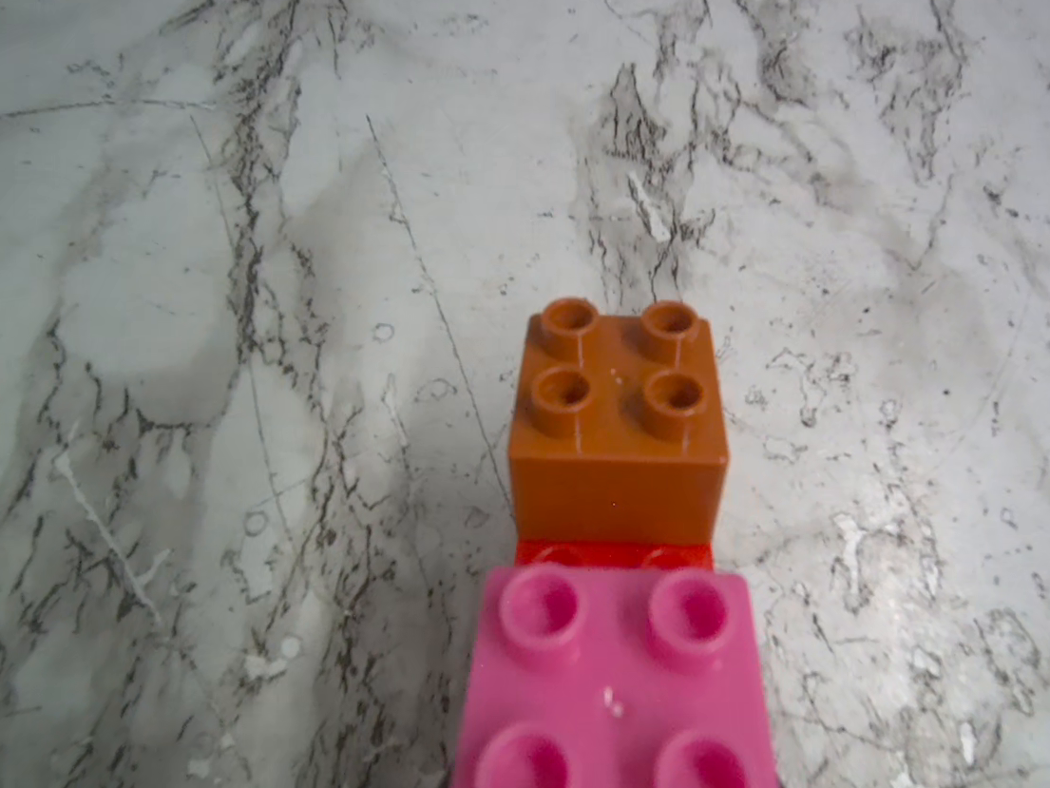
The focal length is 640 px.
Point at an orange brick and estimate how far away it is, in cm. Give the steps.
Location: (618, 444)
Edges: (616, 541), (622, 316)
Size in pixels = √((622 - 616)² + (541 - 316)²) = 225 px
Real size ≈ 3.3 cm
Depth = focal length × real size / size in pixels = 640 × 3.3 / 225 = 9.4 cm
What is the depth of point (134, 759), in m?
0.120
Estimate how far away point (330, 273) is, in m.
0.163
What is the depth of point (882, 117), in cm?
19.4
